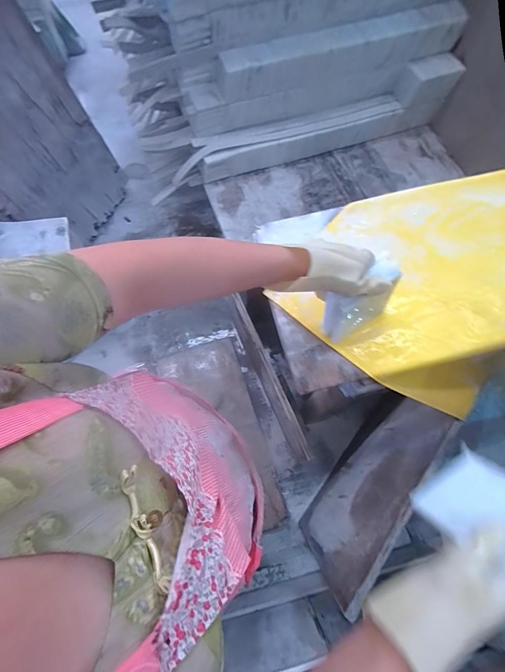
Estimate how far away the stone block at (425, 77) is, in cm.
122.9
